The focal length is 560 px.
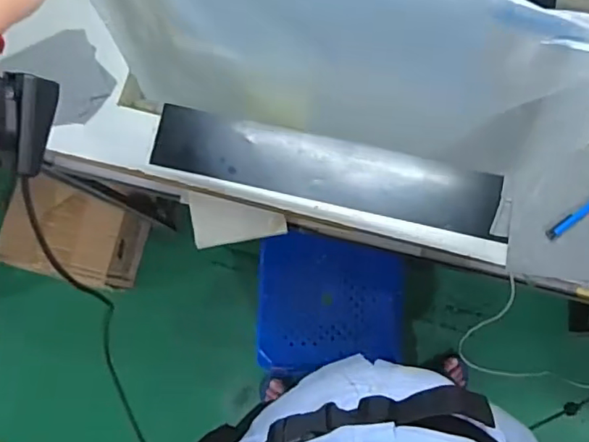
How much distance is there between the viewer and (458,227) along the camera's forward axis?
0.72 metres

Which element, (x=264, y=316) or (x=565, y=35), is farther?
(x=264, y=316)

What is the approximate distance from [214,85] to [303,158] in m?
0.20

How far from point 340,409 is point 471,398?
109 millimetres

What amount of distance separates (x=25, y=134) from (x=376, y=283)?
750 mm

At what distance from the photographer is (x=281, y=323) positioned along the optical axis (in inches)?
43.18

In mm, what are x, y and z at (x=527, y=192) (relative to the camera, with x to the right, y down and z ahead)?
(304, -36, 708)

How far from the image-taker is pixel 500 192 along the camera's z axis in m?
0.71

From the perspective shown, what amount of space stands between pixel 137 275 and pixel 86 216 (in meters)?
0.20

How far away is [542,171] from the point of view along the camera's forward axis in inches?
27.93

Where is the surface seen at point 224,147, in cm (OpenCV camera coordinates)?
(-9.1, -9.5, 77.5)

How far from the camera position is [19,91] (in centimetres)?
41.1

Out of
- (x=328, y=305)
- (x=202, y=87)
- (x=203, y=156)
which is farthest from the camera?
(x=328, y=305)

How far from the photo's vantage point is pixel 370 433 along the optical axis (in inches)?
14.18

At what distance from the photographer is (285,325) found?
109.6cm

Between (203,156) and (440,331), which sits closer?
(203,156)

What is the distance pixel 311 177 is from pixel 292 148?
0.05 meters

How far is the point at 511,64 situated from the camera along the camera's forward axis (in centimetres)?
39.0

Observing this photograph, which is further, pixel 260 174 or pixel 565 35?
pixel 260 174

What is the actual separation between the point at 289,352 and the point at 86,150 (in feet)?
1.75

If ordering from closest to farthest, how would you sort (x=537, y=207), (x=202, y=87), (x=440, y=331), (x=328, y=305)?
(x=202, y=87), (x=537, y=207), (x=328, y=305), (x=440, y=331)

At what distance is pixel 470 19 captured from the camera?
1.215ft

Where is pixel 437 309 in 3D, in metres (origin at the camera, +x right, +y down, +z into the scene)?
(0.388, 0.241, 1.463)
